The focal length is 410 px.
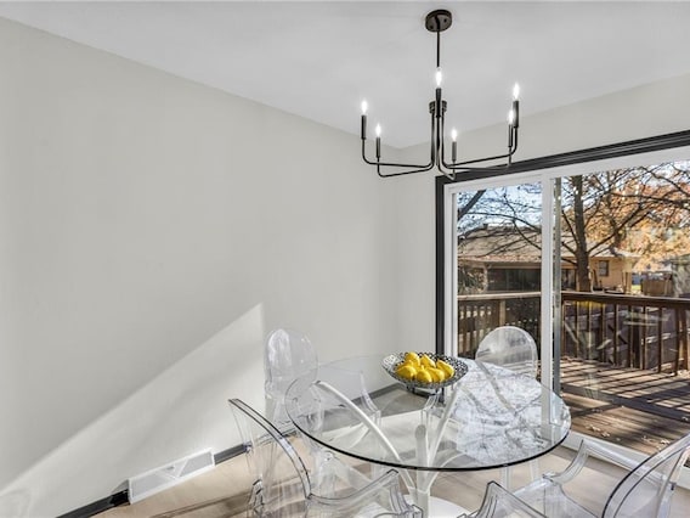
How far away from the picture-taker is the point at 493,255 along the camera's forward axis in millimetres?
3546

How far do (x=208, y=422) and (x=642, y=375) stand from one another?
9.59 ft

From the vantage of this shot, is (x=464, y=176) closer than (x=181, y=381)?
No

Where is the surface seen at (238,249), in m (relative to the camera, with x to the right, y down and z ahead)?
(-0.74, -0.06, 2.87)

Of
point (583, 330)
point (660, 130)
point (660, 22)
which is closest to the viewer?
point (660, 22)

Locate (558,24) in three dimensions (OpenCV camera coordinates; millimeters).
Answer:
(1034, -1132, 1937)

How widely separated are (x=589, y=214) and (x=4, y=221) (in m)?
3.51

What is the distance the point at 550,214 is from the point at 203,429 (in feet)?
9.53

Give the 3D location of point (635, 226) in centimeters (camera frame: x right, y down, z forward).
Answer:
(196, -22, 268)

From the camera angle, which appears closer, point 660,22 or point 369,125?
point 660,22

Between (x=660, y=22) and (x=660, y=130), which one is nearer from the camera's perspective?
(x=660, y=22)

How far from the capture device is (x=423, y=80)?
2.58 m

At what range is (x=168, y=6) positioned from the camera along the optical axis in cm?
190

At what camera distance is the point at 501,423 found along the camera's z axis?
5.89ft

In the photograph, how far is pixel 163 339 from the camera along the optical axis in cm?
251

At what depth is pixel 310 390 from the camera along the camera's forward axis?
2.38 m

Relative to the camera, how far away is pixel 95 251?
225cm

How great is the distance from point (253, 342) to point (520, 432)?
1881 millimetres

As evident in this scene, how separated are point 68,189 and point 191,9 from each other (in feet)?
3.61

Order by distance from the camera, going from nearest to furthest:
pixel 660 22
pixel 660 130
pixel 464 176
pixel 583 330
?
pixel 660 22, pixel 660 130, pixel 583 330, pixel 464 176

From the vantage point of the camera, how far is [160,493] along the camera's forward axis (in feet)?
7.93

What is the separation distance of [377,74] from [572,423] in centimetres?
282

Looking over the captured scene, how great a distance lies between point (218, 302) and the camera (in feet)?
9.05
